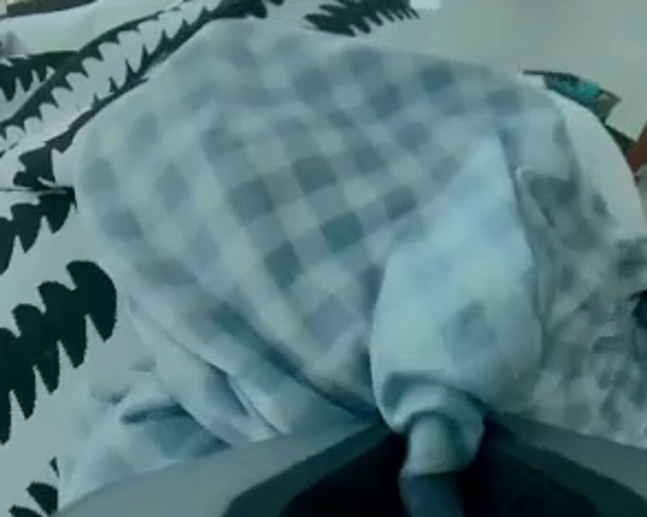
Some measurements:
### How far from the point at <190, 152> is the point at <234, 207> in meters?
0.030 m.

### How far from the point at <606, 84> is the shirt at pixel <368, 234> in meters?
1.374 m.

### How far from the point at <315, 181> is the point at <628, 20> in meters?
1.360 m.

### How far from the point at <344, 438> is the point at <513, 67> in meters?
0.927 m.

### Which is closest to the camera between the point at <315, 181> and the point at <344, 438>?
The point at <344, 438>.

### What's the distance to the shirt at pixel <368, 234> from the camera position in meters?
0.111 m.

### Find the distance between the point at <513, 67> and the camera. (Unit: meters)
0.679 m.

